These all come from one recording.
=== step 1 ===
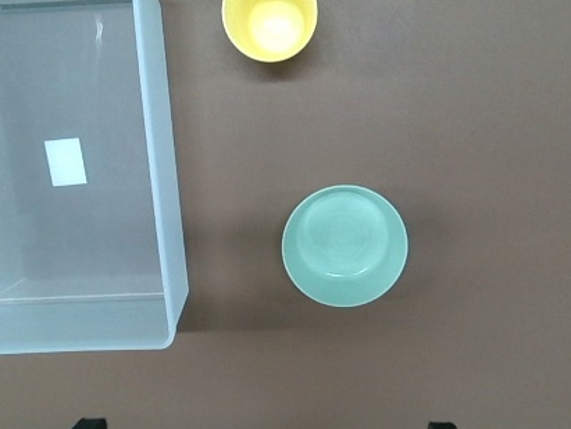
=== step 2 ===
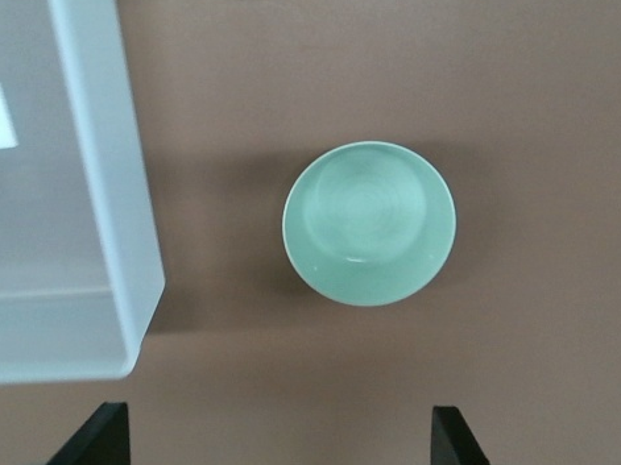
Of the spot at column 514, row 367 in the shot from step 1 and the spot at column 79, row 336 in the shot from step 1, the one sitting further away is the spot at column 514, row 367 in the shot from step 1.
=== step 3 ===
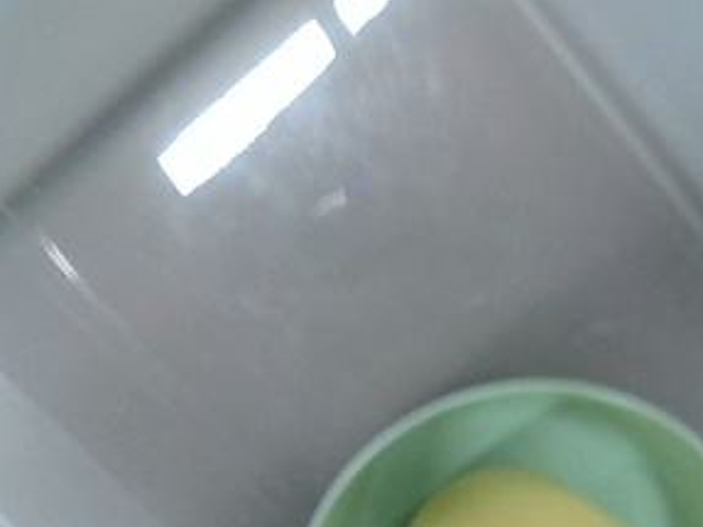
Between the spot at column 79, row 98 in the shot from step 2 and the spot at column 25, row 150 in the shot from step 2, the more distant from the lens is the spot at column 25, row 150 in the shot from step 2.
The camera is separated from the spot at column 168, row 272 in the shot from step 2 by 17 inches.
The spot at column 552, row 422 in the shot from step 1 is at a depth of 23 inches.
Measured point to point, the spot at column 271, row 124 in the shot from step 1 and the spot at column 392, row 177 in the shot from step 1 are 5 inches apart.
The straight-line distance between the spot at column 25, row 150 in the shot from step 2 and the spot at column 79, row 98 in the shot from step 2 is 6 inches.
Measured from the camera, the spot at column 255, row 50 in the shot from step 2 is 14 inches away.
